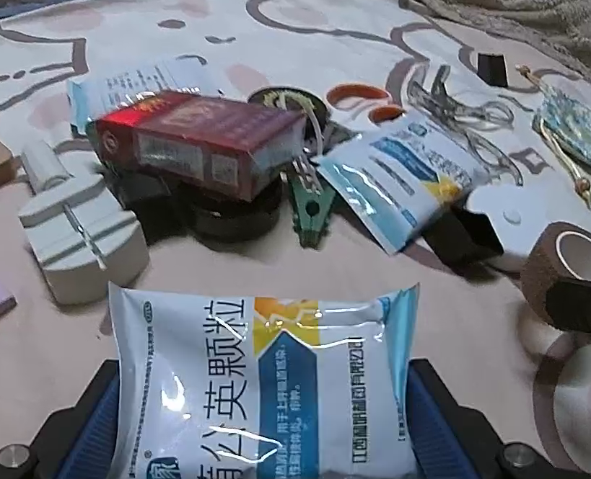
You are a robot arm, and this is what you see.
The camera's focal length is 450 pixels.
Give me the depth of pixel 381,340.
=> 0.113m.
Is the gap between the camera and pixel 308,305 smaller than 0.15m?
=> Yes.
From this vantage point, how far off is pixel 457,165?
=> 0.233m.
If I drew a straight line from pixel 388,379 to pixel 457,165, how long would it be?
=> 0.160m.
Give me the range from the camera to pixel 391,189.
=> 0.216m.
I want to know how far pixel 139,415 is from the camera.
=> 0.099m.
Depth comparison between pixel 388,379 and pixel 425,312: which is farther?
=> Pixel 425,312.
